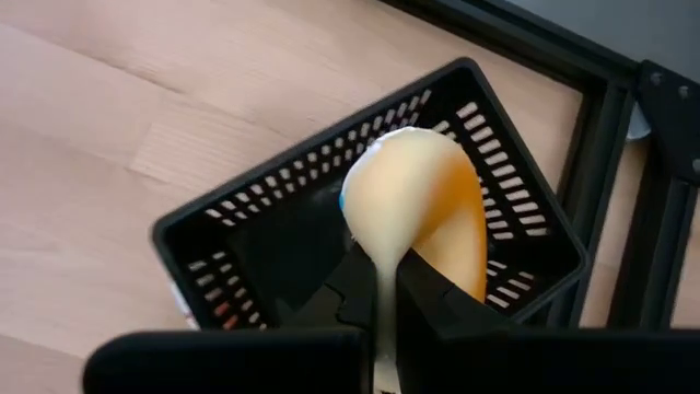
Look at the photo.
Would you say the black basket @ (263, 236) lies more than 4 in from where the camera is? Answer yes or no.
Yes
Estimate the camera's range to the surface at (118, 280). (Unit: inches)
6.9 in
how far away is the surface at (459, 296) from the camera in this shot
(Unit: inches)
2.7 in
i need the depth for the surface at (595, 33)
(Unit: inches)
9.0 in
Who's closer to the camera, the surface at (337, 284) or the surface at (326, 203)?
The surface at (337, 284)
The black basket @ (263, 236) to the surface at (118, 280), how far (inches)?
2.9 in
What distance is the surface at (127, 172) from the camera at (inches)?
7.2 in
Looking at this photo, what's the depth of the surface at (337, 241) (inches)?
7.6 in
